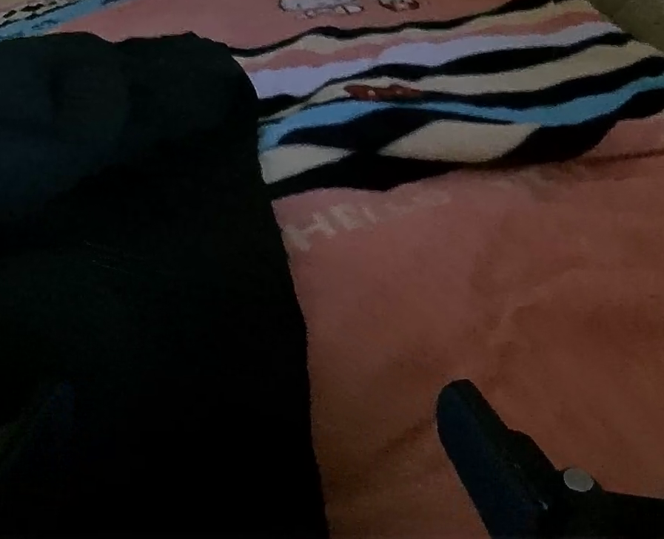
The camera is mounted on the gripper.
**Give the depth of the spot at pixel (x=614, y=273) relative to the camera. [cm] Answer in JSON.**
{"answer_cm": 21.5}

**For my depth test, please say which of the spot at pixel (x=69, y=341) and the spot at pixel (x=522, y=124) is the farther object. Answer in JSON.**
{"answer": "spot at pixel (x=522, y=124)"}

**How far does the camera sit from the spot at pixel (x=469, y=529)? [cm] Answer in JSON.**
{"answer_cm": 14.6}

